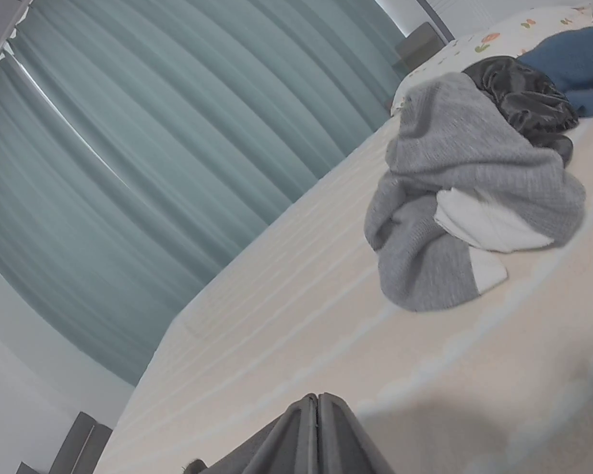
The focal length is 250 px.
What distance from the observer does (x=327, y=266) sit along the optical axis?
0.388 m

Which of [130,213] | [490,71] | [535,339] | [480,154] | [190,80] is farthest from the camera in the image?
[130,213]

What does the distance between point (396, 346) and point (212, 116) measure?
4.585 ft

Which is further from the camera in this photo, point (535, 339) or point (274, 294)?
point (274, 294)

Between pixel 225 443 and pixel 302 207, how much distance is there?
78.6 cm

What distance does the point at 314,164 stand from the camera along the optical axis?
135.3 centimetres

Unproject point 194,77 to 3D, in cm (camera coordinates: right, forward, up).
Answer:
(-53.7, 116.2, 84.9)

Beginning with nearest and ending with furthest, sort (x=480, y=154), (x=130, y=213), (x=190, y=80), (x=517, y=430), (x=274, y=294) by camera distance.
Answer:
(x=517, y=430)
(x=480, y=154)
(x=274, y=294)
(x=190, y=80)
(x=130, y=213)

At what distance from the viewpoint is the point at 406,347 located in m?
0.172

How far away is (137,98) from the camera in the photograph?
45.85 inches

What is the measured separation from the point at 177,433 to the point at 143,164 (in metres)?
1.407

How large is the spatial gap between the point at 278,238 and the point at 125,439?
796mm

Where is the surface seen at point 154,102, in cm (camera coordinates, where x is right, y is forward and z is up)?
(-76.7, 118.4, 74.7)

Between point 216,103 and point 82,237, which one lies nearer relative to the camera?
point 216,103

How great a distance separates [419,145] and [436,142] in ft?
0.093

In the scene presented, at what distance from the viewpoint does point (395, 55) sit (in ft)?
4.024

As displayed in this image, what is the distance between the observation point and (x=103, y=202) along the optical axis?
1.369 metres

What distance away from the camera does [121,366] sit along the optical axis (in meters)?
1.862

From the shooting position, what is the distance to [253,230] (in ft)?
4.738

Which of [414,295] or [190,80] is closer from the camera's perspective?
[414,295]

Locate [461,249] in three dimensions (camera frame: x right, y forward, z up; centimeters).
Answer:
(14.1, 18.8, -0.7)

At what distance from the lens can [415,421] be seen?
12.1 cm

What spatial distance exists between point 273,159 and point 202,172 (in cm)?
40.2
